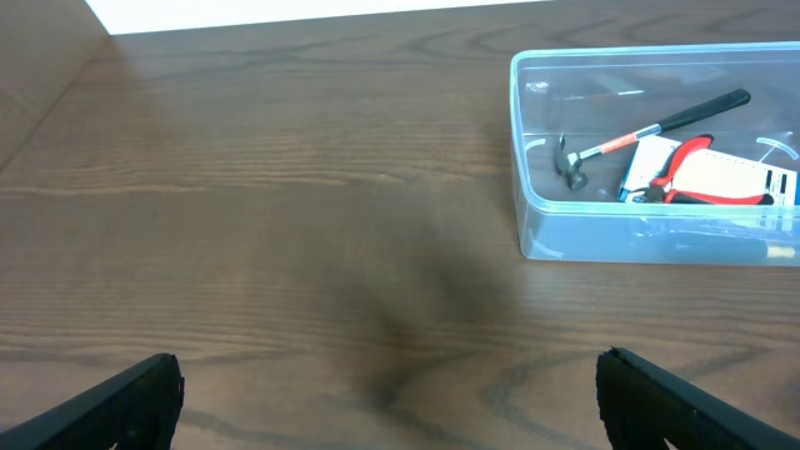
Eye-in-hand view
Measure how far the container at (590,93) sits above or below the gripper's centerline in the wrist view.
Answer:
0.5 inches up
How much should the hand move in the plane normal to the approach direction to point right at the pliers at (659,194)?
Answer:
9.0 inches right; 2.4 inches down
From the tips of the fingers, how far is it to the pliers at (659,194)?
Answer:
14.0 inches
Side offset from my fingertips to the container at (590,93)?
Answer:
7.4 inches right
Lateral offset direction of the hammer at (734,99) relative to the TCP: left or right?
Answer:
right
